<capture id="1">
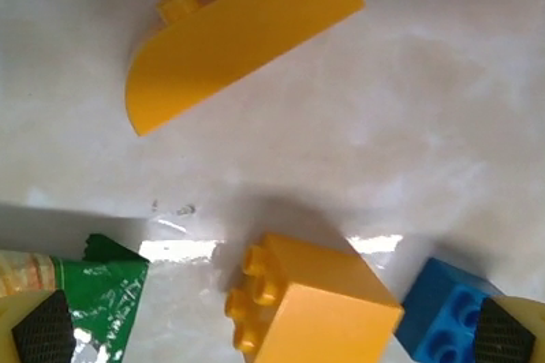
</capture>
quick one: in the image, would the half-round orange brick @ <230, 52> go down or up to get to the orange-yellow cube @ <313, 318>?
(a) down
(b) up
a
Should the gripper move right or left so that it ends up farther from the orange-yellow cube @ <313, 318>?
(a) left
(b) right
a
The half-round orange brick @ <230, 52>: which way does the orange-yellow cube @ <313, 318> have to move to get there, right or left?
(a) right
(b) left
b
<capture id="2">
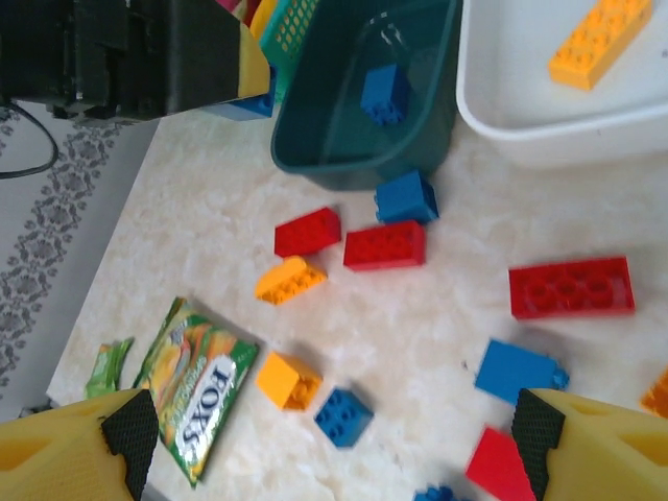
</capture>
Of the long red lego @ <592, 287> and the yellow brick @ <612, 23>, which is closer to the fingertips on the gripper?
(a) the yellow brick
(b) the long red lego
b
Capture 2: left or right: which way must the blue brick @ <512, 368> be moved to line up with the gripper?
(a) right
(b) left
b
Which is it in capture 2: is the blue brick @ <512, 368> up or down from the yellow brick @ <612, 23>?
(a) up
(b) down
b
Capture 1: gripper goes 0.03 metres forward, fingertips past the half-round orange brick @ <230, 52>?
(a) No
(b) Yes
a
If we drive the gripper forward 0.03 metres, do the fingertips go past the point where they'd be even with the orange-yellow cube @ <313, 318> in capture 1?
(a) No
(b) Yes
a
